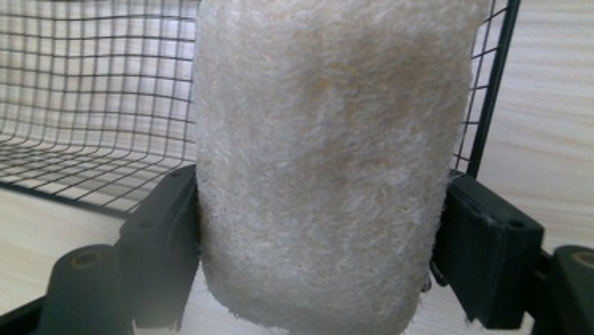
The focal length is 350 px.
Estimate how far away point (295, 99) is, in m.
0.06
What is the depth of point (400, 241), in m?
0.07
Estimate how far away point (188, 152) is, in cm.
23.1
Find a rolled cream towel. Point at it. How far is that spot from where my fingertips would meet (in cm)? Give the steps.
Where the fingertips would meet: at (308, 185), depth ≈ 11.2 cm
Rolled cream towel: at (327, 158), depth ≈ 6.4 cm
Ahead = object depth − fingertip depth = 6.4 − 11.2 = -4.8 cm
Right of the fingertips ≈ 0.0 cm
Down from the fingertips ≈ -0.8 cm
Straight-line distance = √(ahead² + right² + down²) = √((-4.8)² + 0.0² + (-0.8)²) = 4.9 cm
